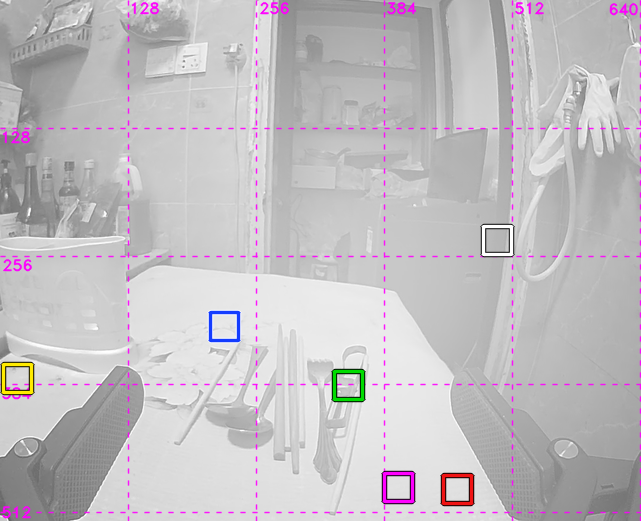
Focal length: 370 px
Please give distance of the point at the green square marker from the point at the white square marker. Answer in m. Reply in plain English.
Approximately 0.867 m.

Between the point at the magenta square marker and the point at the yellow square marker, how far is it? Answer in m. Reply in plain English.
0.356 m

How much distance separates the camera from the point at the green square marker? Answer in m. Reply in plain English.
Estimated at 0.319 m.

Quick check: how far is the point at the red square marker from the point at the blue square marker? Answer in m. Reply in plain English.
It comes to 0.330 m.

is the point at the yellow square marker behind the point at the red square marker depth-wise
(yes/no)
Yes.

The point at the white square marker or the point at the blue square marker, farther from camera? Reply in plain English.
I think the point at the white square marker.

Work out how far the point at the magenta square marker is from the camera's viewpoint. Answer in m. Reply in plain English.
That's 0.200 m.

